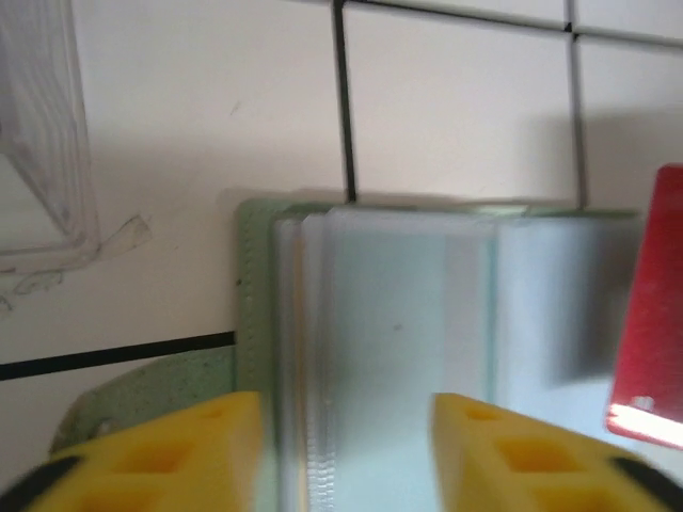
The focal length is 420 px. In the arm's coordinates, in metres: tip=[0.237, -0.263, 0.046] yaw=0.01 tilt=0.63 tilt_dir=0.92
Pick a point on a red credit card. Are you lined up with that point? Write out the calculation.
Red credit card: at (646, 404)
Going straight down, the gripper lands at: (309, 384)
Gap right in the image ≈ 0.100 m
Gap up in the image ≈ -0.010 m
Image right, in the arm's axes = (cos(yaw), sin(yaw)) = (cos(0.01), sin(0.01)) = (1.000, 0.010)
Image up, in the arm's axes = (-sin(yaw), cos(yaw)) = (-0.010, 1.000)
Move = gap right × image right + gap up × image up = 0.100 × (1.000, 0.010) + (-0.010) × (-0.010, 1.000) = (0.100, -0.009) m
Target = tip + move = (0.237, -0.263) + (0.100, -0.009) = (0.337, -0.272) m
Distance to move = √(0.100² + (-0.009)²) = 0.100 m
Lined up (within 0.02 m)? 0.100 ≥ 0.02, so no
